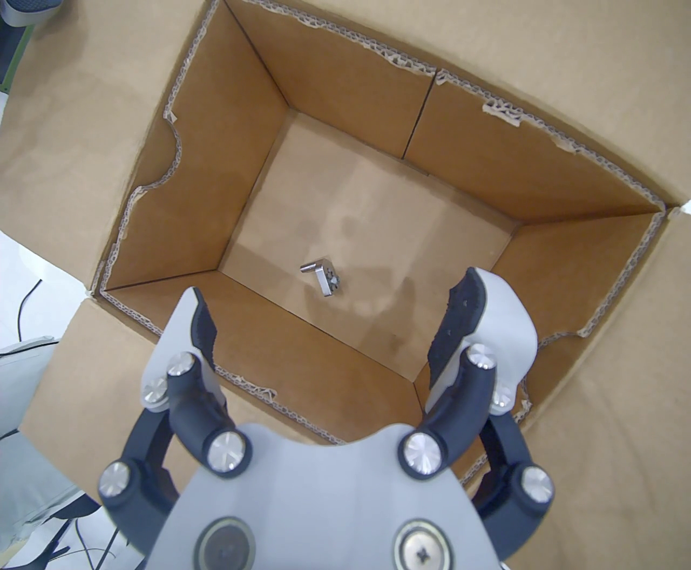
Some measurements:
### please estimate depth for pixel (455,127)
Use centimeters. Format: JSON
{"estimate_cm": 17}

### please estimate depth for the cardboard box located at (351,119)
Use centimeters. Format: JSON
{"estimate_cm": 24}

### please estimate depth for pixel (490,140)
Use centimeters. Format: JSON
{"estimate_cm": 16}

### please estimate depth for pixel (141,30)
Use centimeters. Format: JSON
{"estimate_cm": 14}

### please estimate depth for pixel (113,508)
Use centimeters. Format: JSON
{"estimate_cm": 6}

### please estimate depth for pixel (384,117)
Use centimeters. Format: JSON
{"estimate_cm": 21}

